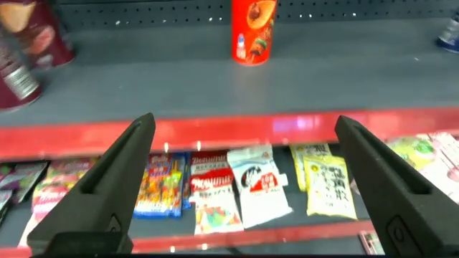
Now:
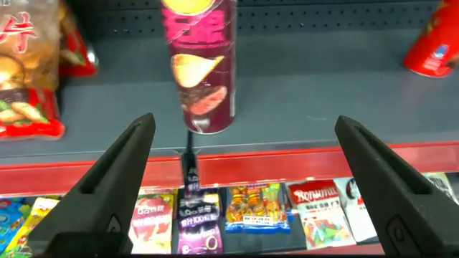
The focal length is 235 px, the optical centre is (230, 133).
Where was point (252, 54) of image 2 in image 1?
[102, 47]
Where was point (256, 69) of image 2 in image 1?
[93, 61]
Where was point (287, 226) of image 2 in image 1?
[178, 213]
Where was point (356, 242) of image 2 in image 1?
[244, 228]
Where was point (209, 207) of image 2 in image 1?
hidden
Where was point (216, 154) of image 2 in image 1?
out of view
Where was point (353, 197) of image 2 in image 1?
[246, 185]
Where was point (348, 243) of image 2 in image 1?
[236, 229]
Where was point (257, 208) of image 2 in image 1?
[153, 195]
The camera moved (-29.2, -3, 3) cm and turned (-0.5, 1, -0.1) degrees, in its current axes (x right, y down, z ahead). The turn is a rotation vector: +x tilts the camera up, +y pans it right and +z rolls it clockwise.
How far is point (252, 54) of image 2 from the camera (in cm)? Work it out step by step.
Same point in image 1: (102, 47)
Lens distortion: small
Corrected for the turn = (102, 47) rotated by (0.5, -1, 0.1) degrees = (96, 44)
Parallax in x = 96 − 252 = -156 px
Pixels from centre = 96 − 230 = -134 px
Depth = (focal length × move right − pixels from centre × move ahead) / parallax = (235 × (-29.2) − (-134) × 3) / (-156) = (-6862 − (-402)) / (-156) = -6460 / (-156) = 41.4 cm
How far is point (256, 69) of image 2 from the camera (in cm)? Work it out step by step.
Same point in image 1: (93, 61)
Lens distortion: small
Corrected for the turn = (93, 61) rotated by (0.5, -1, 0.1) degrees = (87, 58)
Parallax in x = 87 − 256 = -169 px
Pixels from centre = 87 − 230 = -143 px
Depth = (focal length × move right − pixels from centre × move ahead) / parallax = (235 × (-29.2) − (-143) × 3) / (-169) = (-6862 − (-429)) / (-169) = -6433 / (-169) = 38.1 cm
